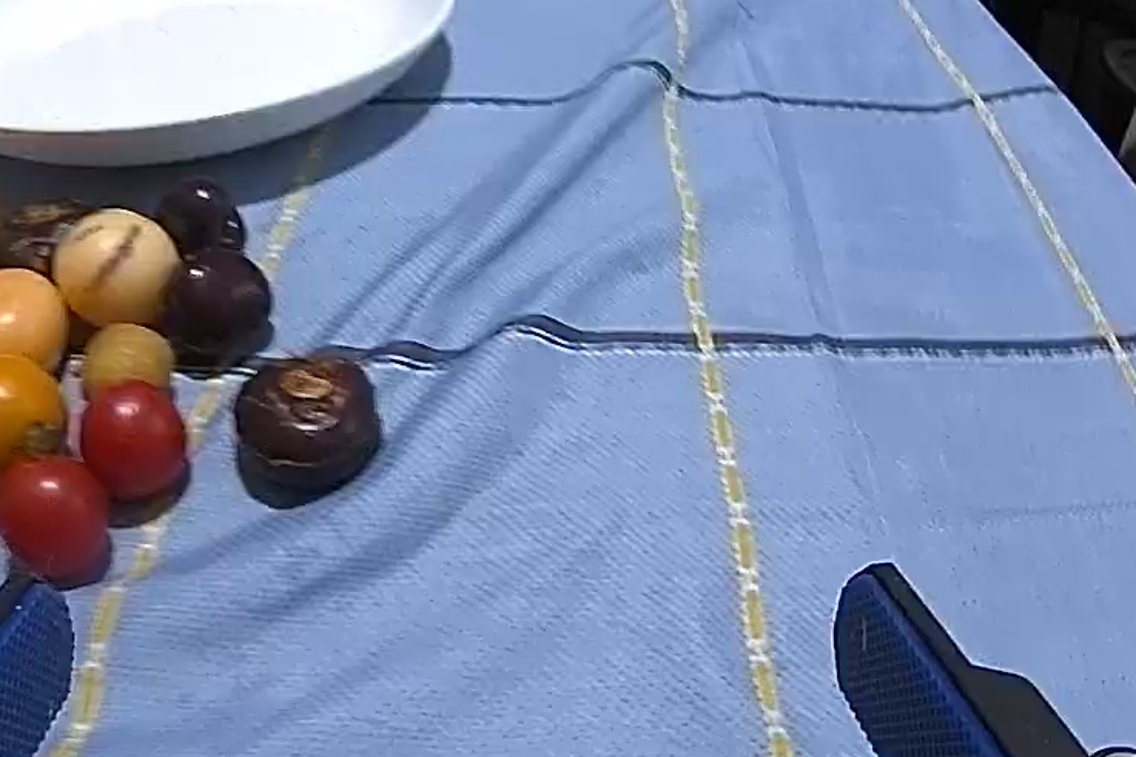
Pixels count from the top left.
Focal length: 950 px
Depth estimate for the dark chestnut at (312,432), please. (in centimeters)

Its depth is about 23.7 centimeters.

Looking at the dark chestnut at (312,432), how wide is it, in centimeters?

Close to 3.6 centimeters.

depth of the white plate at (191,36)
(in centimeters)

Around 44.4 centimeters.

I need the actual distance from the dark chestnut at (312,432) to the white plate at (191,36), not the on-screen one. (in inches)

Roughly 11.1 inches in a straight line.

